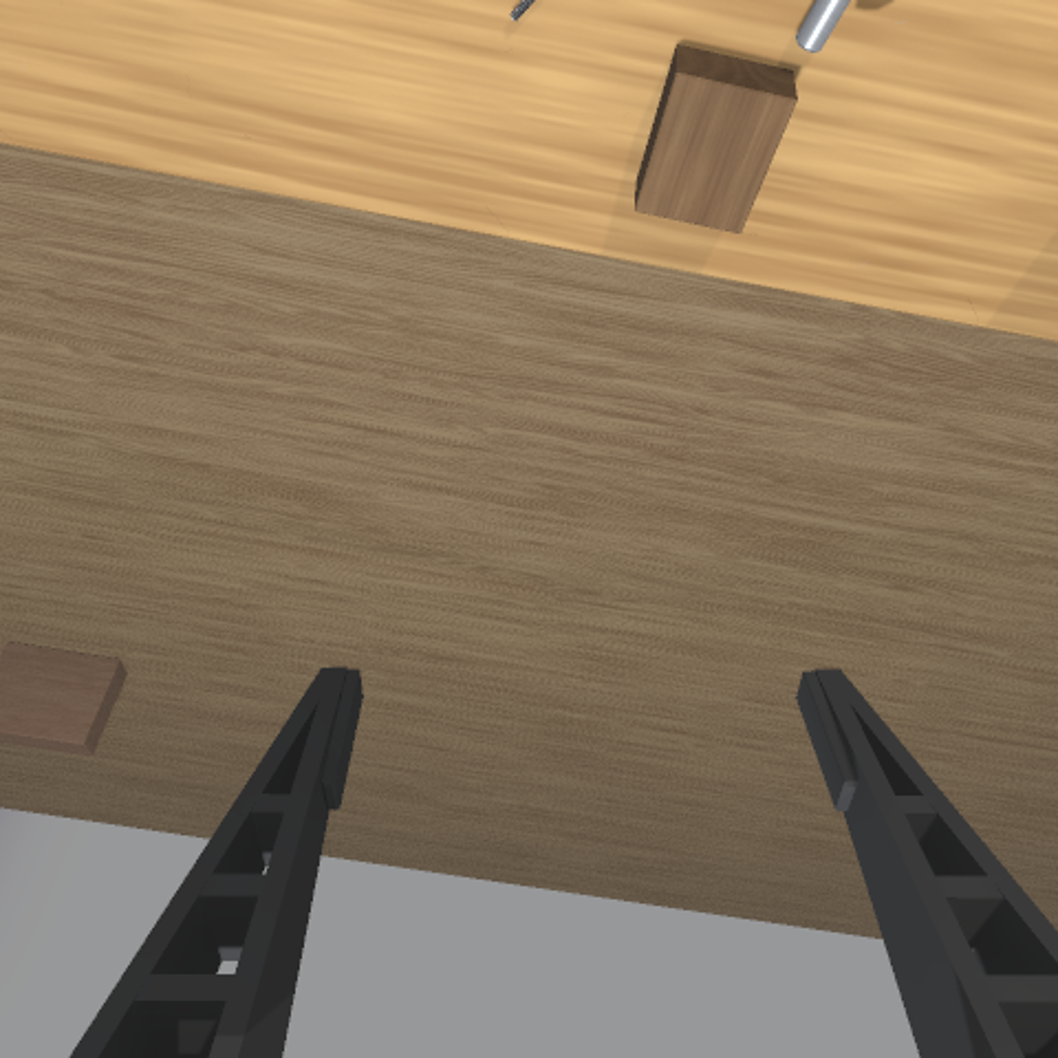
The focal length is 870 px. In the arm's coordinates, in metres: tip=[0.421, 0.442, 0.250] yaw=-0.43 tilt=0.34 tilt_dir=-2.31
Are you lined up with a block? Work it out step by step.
Block: at (713, 137)
Going straight down, the gripper lands at: (628, 44)
Offset right in the picture ≈ 0.029 m
Offset up in the picture ≈ -0.018 m
Picture right, in the arm's axes = (cos(yaw), sin(yaw)) = (cos(-0.43), sin(-0.43)) = (0.909, -0.417)
Picture up, in the arm's axes = (-sin(yaw), cos(yaw)) = (0.417, 0.909)
Move = offset right × picture right + offset up × picture up = 0.029 × (0.909, -0.417) + (-0.018) × (0.417, 0.909) = (0.019, -0.028) m
Goal = tip + move = (0.421, 0.442) + (0.019, -0.028) = (0.440, 0.414) m
Length of the move = √(0.019² + (-0.028)²) = 0.034 m
Lined up (within 0.02 m)? 0.034 ≥ 0.02, so no
